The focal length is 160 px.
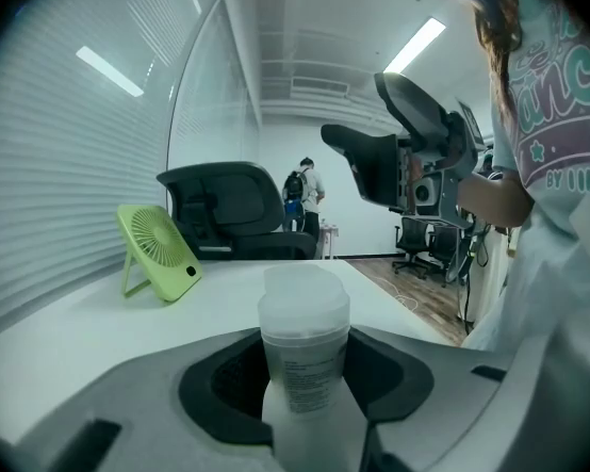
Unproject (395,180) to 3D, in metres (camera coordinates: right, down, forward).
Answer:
(0.120, -0.068, 0.171)

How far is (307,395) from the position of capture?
63 millimetres

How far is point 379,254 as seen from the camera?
293.1 centimetres

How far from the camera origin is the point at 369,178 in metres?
0.181

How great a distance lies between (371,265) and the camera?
248.9cm

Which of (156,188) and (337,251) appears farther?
(337,251)

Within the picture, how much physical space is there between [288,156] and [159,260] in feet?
9.257

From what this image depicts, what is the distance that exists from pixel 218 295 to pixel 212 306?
0.102 ft

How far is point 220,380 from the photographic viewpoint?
0.146ft

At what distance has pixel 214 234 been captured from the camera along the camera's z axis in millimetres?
354

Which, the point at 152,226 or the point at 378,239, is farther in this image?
the point at 378,239

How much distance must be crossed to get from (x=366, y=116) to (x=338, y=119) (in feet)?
1.749

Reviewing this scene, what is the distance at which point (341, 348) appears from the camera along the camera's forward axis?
0.068 meters

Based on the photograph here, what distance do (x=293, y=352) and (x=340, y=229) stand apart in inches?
114.02

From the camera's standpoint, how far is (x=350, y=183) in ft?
9.073

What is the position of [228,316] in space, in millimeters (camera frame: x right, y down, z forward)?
(-84, 100, 179)

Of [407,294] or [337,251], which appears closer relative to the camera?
[407,294]

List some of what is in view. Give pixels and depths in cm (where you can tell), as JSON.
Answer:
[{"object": "lid", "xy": [305, 292]}, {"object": "lime-green plastic fan", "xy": [159, 254], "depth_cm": 21.5}]
